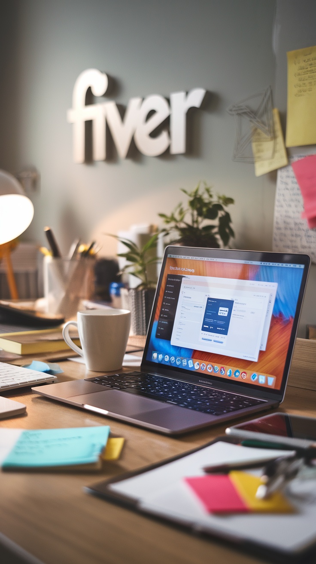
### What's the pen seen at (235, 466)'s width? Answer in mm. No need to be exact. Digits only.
9

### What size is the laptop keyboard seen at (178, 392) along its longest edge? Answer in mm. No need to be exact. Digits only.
246

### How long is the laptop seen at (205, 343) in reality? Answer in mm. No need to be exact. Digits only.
363

